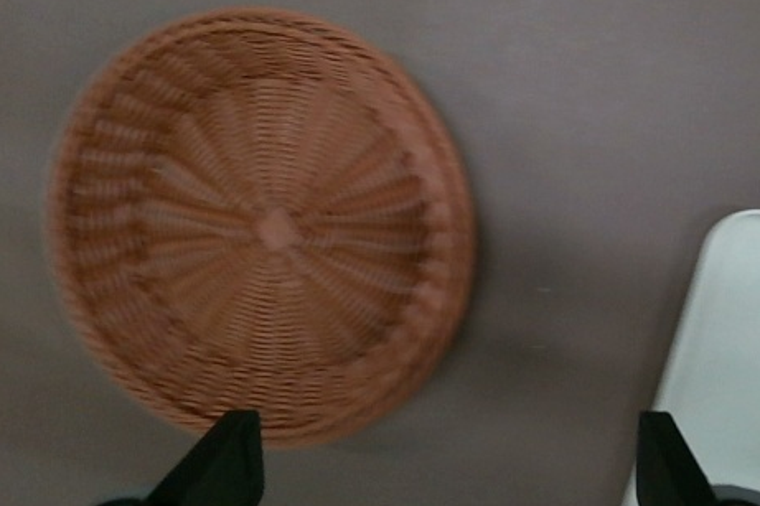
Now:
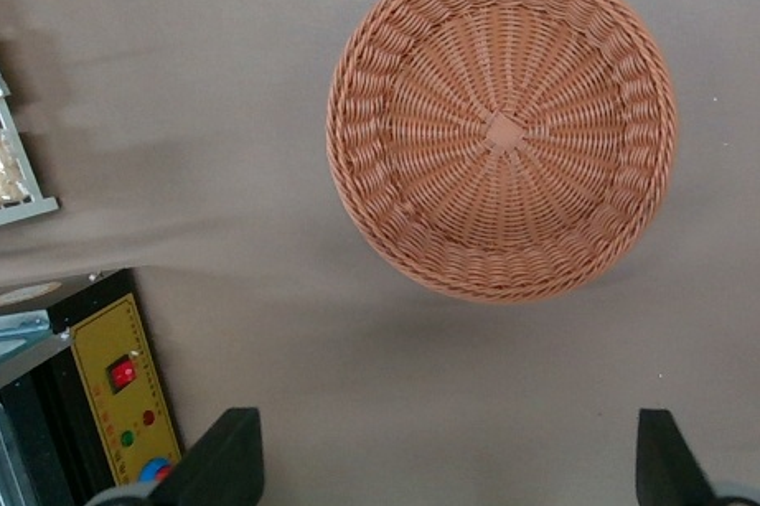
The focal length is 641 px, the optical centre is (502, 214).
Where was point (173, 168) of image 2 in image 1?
out of view
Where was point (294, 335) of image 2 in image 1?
out of view
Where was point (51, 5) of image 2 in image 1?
out of view
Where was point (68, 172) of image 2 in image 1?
out of view
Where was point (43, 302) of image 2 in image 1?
out of view
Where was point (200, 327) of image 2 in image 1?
out of view
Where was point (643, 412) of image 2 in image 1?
on the gripper
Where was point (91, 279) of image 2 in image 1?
out of view
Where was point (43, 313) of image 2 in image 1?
out of view
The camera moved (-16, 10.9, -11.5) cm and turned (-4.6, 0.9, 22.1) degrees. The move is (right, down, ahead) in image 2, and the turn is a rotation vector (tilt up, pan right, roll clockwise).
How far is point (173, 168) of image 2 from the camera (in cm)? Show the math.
Match in image 1: out of view, so can't triangulate
Depth ≈ 59.7 cm
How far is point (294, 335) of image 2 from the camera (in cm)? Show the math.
Match in image 1: out of view, so can't triangulate
Depth ≈ 63.1 cm
